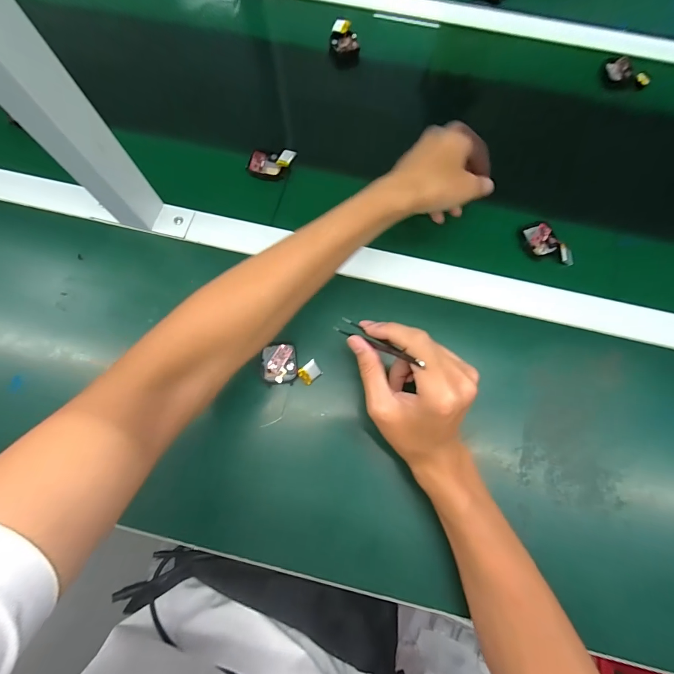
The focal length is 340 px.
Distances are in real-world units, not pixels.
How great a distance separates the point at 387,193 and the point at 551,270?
24.4cm

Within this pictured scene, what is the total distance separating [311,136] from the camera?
81.9 centimetres

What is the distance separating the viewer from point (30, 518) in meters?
0.145

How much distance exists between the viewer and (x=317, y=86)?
75.7 cm

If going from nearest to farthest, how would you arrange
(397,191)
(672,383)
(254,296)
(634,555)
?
1. (254,296)
2. (397,191)
3. (634,555)
4. (672,383)

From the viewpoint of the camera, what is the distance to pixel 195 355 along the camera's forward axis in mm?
226

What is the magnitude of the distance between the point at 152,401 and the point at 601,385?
413 millimetres

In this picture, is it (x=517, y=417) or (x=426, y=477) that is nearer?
(x=426, y=477)

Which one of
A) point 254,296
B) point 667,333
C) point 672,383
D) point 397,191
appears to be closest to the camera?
point 254,296

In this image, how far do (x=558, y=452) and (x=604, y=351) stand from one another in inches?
4.70

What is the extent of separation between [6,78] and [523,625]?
531mm

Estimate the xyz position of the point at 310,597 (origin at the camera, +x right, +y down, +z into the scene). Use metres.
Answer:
(-0.030, 0.288, 0.371)

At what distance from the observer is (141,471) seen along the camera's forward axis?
19.6 centimetres

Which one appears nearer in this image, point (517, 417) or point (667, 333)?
point (517, 417)

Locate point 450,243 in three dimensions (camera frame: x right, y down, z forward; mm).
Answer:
(135, -111, 398)

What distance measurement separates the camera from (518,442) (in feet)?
1.103

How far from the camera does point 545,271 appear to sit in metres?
0.395

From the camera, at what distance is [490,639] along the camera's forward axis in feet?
0.863

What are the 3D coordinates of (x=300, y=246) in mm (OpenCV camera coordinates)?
(-28, -70, 258)

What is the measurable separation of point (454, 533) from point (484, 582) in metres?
0.038

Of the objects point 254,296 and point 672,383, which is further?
point 672,383

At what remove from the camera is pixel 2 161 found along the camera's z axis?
1.771ft
